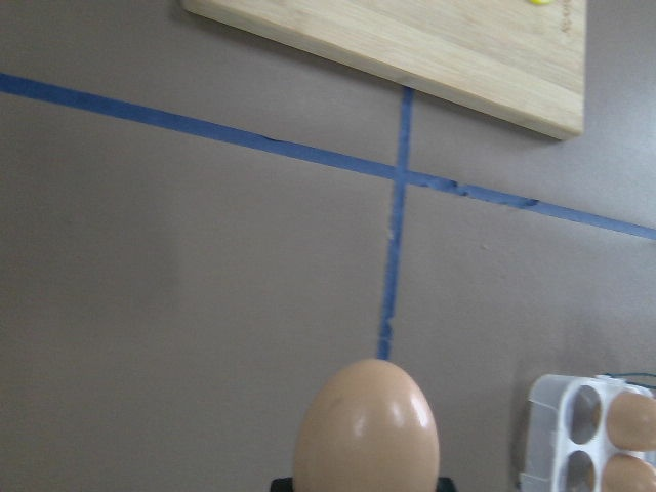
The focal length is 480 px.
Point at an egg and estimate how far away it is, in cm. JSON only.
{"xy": [367, 435], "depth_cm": 15.0}
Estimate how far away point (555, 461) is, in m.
0.340
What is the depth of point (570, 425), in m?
0.351
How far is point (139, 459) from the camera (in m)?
0.253
